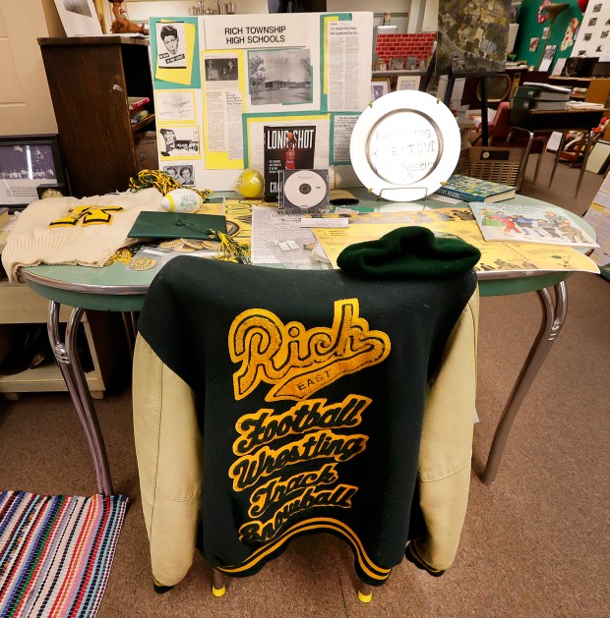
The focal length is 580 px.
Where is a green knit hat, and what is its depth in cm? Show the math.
Location: (408, 256)
Opposite edges: (336, 259), (480, 253)
Size in the image = sqrt((480 - 336)^2 + (259 - 253)^2) = 144 px
Actual size: about 24.3 cm
Distance = focal length * actual size / size in the image = 580 * 24.3 / 144 = 97.9 cm
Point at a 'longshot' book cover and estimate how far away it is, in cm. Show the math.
Location: (286, 154)
Opposite edges: (265, 198), (302, 126)
Size in the image = sqrt((302 - 265)^2 + (198 - 126)^2) = 81 px
Actual size: about 23.9 cm
Distance = focal length * actual size / size in the image = 580 * 23.9 / 81 = 171.1 cm
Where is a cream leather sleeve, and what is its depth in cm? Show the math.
Location: (449, 445)
Opposite edges: (433, 571), (476, 290)
Size in the image = sqrt((476 - 433)^2 + (571 - 290)^2) = 284 px
Actual size: about 57.4 cm
Distance = focal length * actual size / size in the image = 580 * 57.4 / 284 = 117.2 cm
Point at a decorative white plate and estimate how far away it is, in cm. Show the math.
Location: (404, 145)
Opposite edges: (367, 188), (443, 103)
Size in the image = sqrt((443 - 367)^2 + (188 - 103)^2) = 114 px
Actual size: about 32.7 cm
Distance = focal length * actual size / size in the image = 580 * 32.7 / 114 = 166.4 cm
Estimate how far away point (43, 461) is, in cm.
186.5
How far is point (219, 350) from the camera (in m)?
1.00
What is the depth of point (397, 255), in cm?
99.8
